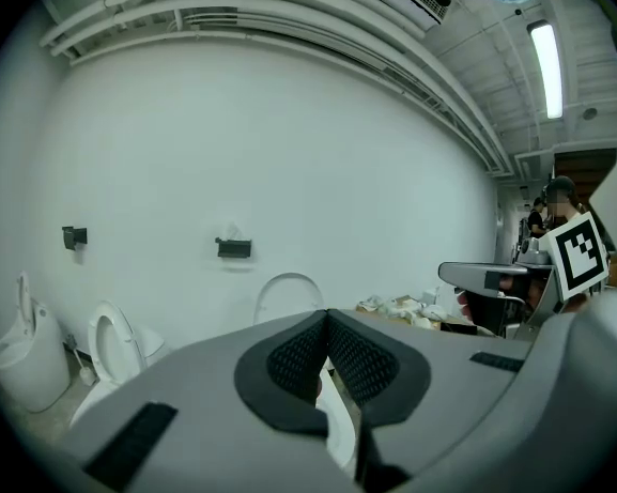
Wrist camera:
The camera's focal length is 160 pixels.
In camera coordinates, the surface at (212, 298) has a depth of 31.9 in.
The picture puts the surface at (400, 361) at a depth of 2.1 in.
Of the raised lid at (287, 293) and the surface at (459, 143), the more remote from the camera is the surface at (459, 143).
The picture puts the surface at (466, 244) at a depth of 62.2 in.
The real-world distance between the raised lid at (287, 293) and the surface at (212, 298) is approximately 16.9 in.
